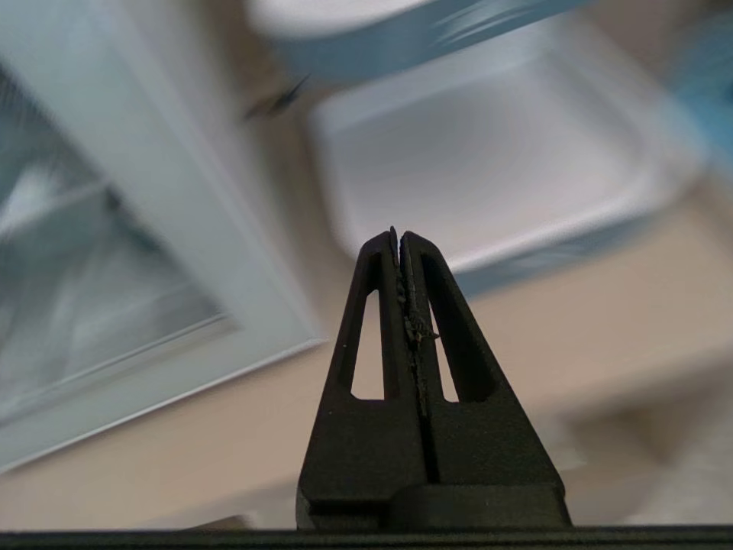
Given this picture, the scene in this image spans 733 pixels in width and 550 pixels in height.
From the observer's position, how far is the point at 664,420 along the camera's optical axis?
70.9 cm

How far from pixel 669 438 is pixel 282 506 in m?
0.572

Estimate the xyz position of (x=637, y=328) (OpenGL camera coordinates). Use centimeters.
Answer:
(24.6, -4.9, -45.3)

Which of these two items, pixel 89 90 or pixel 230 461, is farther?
pixel 230 461

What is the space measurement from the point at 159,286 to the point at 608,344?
46.4cm

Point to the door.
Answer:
(95, 228)

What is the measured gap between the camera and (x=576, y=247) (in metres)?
0.492

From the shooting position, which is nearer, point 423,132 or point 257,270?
point 257,270

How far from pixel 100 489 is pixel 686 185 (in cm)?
67.5

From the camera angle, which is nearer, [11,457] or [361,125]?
[11,457]

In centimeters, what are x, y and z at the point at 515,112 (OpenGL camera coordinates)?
(19.9, 21.7, -66.6)

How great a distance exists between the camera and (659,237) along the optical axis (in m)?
0.503

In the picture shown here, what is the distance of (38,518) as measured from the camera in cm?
48.0

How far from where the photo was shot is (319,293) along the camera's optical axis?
569 mm

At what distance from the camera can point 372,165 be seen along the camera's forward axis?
670 mm

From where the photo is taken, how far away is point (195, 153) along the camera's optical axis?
0.320 metres

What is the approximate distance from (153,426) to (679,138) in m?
0.637

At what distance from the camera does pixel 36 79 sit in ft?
0.869
